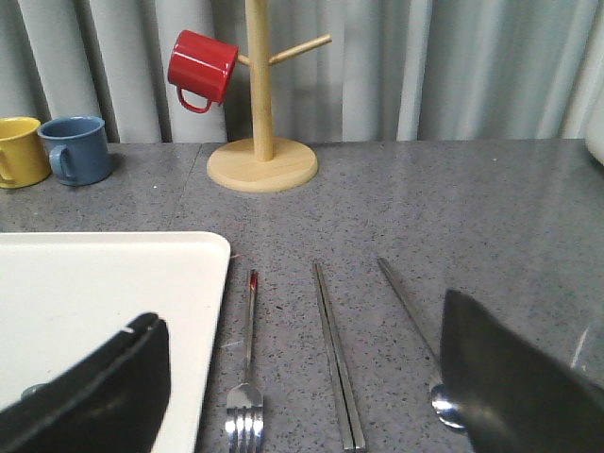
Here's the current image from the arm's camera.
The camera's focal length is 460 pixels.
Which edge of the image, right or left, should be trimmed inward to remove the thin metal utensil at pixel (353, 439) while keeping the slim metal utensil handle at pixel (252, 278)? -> Right.
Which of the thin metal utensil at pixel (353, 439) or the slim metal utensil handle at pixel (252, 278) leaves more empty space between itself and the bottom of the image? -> The slim metal utensil handle.
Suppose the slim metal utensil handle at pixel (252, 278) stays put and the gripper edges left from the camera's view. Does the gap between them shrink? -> Yes.
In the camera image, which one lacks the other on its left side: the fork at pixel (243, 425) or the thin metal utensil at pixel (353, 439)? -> The fork.
